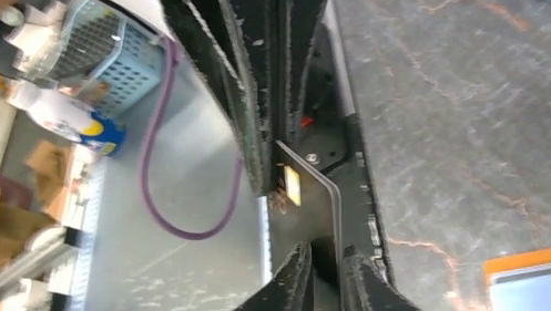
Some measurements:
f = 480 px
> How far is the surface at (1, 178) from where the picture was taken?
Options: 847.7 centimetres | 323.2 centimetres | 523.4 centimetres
323.2 centimetres
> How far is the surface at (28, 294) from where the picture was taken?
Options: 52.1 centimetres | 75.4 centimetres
75.4 centimetres
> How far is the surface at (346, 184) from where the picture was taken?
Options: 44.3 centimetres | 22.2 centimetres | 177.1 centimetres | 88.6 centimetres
44.3 centimetres
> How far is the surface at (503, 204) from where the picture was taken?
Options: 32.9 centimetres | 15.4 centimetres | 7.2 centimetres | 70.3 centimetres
32.9 centimetres
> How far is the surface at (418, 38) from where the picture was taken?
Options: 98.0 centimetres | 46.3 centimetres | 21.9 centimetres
46.3 centimetres
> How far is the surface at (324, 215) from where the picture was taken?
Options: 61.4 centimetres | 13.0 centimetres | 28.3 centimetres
13.0 centimetres
